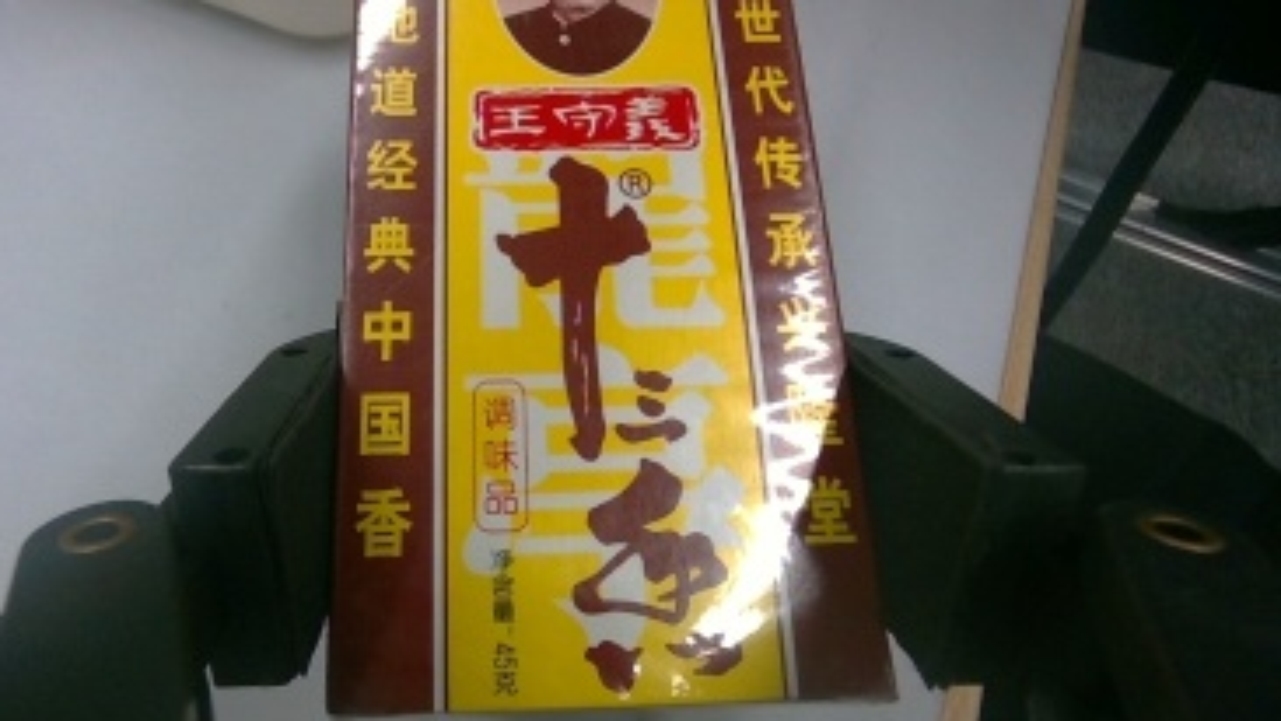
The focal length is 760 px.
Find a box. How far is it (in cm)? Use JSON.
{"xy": [607, 551], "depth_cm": 7.4}
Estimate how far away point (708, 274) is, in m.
0.083
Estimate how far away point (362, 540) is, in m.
0.074
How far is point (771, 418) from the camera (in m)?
0.079
